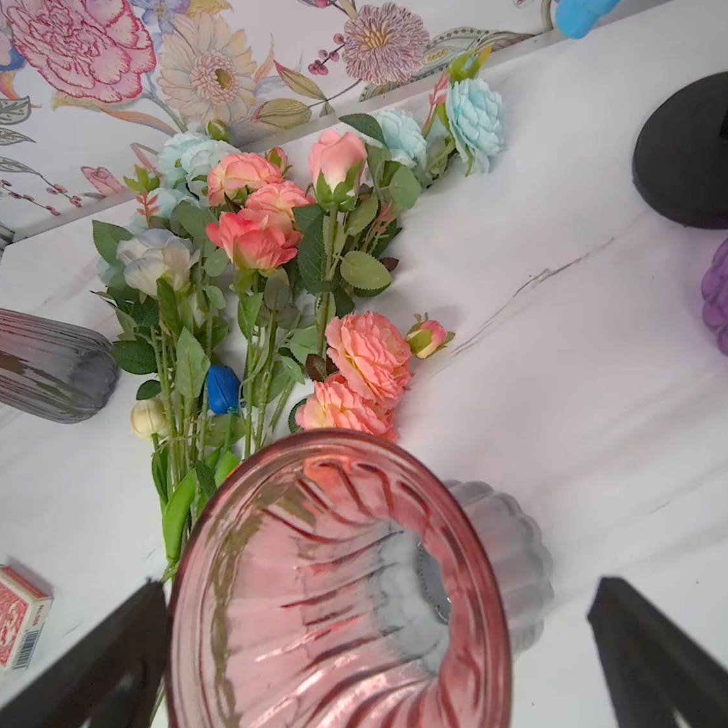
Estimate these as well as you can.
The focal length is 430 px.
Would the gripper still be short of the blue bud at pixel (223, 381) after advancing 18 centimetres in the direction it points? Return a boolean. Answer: True
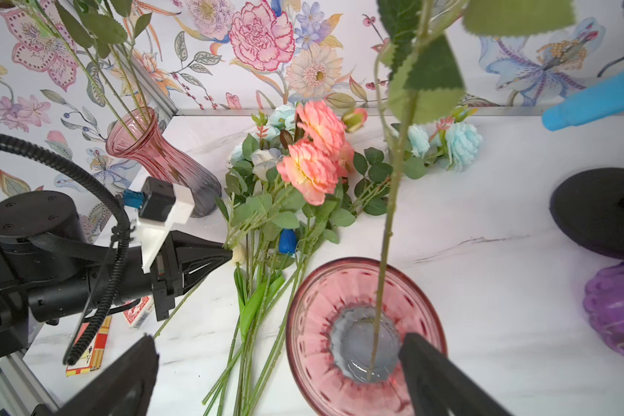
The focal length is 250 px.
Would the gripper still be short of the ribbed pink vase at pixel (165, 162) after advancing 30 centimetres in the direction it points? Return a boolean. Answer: True
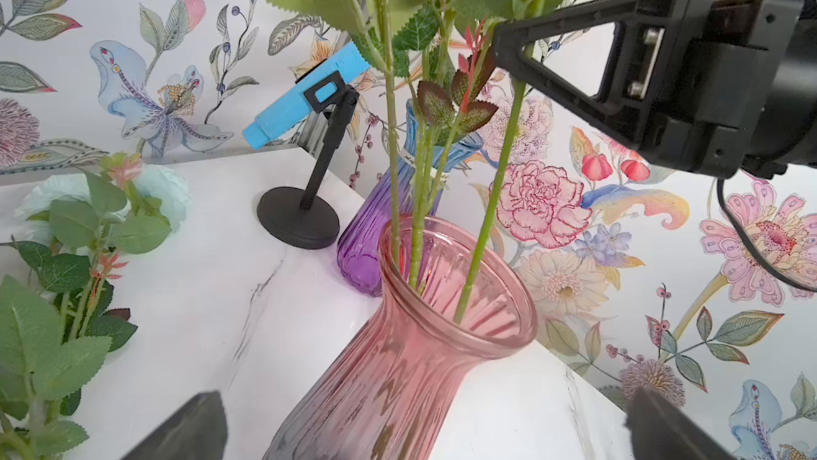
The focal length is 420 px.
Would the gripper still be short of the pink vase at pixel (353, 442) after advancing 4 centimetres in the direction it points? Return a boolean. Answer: True
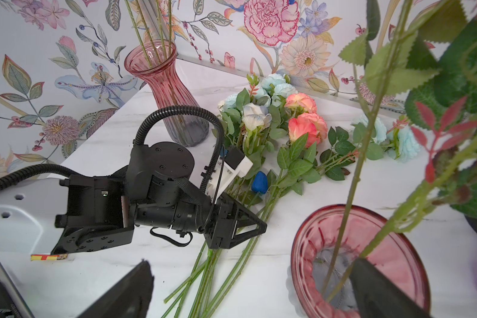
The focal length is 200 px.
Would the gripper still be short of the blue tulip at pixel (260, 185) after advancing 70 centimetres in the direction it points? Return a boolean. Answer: False
